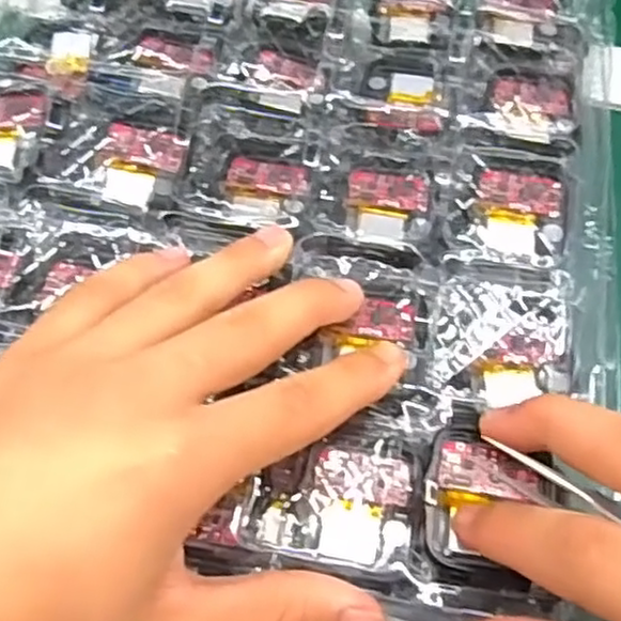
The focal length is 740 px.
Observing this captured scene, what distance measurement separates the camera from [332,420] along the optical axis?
0.210 m

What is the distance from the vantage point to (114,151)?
0.278 m

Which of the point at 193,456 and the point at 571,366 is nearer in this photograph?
the point at 193,456

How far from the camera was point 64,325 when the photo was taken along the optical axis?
0.217m

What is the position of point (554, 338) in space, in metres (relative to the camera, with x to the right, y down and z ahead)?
(0.081, 0.009, 0.246)

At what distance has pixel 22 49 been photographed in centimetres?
29.7

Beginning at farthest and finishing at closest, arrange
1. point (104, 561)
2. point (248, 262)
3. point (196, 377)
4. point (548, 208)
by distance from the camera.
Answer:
point (548, 208)
point (248, 262)
point (196, 377)
point (104, 561)

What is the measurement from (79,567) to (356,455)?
95mm

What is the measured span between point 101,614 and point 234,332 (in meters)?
0.082

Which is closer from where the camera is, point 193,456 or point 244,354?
point 193,456

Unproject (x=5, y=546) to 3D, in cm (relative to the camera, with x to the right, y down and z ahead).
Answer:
(-6.9, 5.4, 16.7)

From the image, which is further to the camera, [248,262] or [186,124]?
[186,124]

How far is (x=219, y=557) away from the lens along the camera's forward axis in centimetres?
22.5

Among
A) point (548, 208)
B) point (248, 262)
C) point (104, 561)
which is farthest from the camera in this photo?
point (548, 208)

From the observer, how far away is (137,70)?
11.35 inches

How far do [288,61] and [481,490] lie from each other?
0.192m

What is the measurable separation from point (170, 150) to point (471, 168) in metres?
0.113

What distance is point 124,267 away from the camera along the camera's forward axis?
0.780 feet

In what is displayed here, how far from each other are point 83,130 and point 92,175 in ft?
0.067

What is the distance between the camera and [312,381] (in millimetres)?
212

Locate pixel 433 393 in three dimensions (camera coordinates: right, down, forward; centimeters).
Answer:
(4.0, 2.7, 24.1)

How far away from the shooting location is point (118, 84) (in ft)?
0.939

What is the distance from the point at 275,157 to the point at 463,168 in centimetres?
7.0
